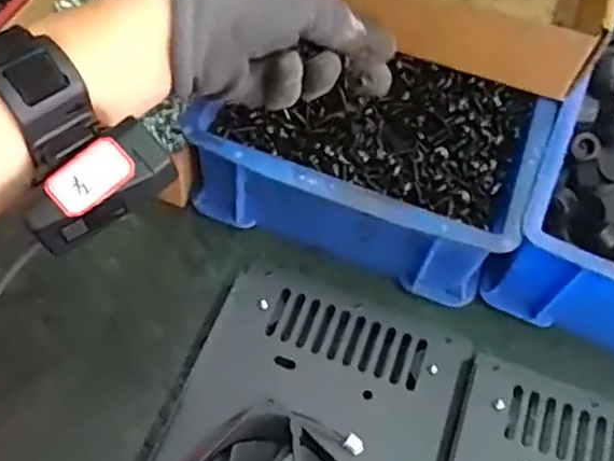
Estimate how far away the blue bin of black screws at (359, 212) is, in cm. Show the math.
Opposite edges: (191, 201), (529, 197)
True size ~ 22.3 cm
Size in pixels = sqrt((529 - 191)**2 + (201 - 197)**2) = 338 px
Focal length ~ 660 px
Distance from the camera = focal length * true size / size in pixels = 660 * 22.3 / 338 = 43.5 cm
